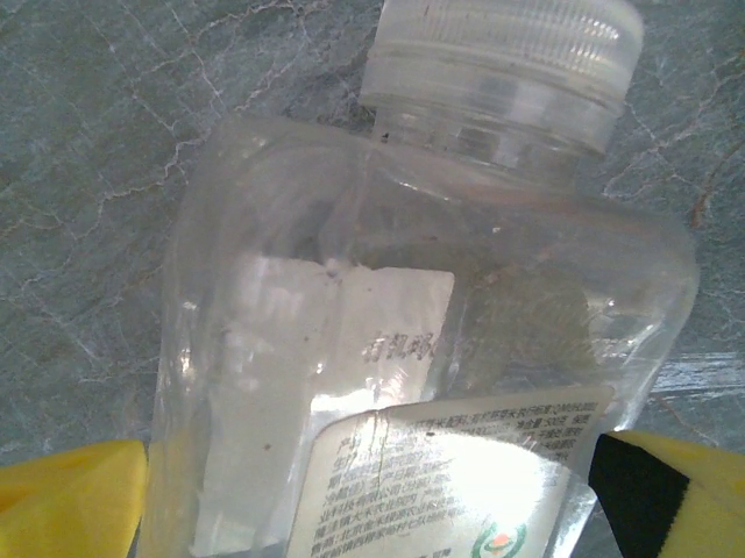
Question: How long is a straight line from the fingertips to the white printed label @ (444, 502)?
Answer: 1.7 centimeters

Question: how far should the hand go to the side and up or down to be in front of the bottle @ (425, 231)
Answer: 1.1 centimeters right / 3.8 centimeters up

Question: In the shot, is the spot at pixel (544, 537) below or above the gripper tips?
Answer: below

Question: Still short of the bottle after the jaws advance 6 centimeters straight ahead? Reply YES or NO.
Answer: NO

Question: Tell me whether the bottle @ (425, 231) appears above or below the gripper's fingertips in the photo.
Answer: above

